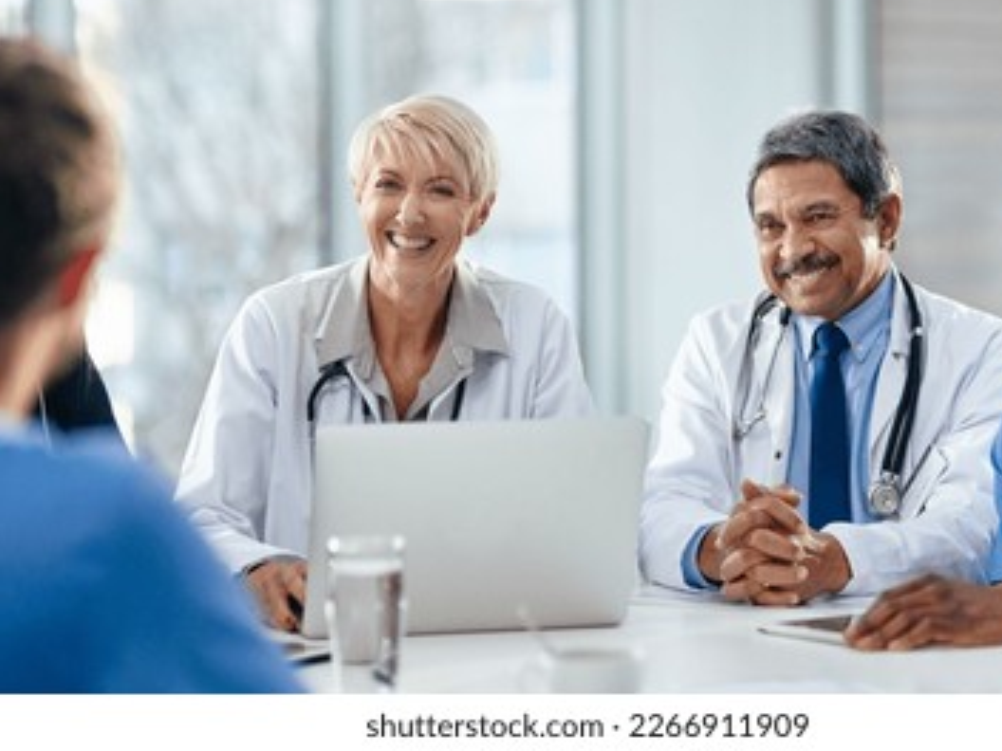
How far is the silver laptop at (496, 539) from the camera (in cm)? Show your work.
Endpoints: (310, 532), (639, 520)
True span: about 35.1 cm
Span in pixels = sqrt((639 - 310)^2 + (532 - 520)^2) = 329 px
Focal length: about 3390 px
Distance = focal length * true span / span in pixels = 3390 * 35.1 / 329 = 361.7 cm
